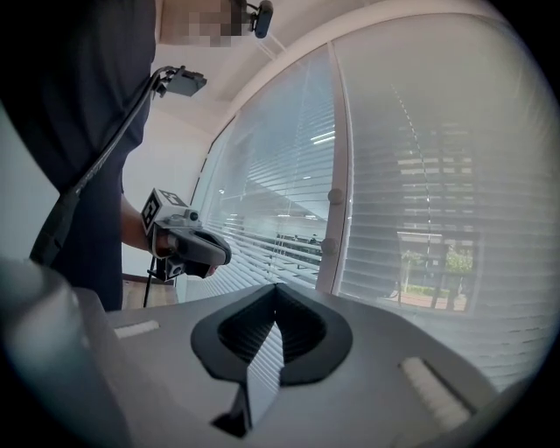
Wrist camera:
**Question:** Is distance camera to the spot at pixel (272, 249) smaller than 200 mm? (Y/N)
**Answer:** N

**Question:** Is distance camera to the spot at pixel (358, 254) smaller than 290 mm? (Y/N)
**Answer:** Y

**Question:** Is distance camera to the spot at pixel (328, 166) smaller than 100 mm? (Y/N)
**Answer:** N

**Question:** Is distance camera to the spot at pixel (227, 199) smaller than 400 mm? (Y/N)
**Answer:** N

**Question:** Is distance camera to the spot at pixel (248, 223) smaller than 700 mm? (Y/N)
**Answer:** Y

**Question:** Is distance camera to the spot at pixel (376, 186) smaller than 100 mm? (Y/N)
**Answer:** N

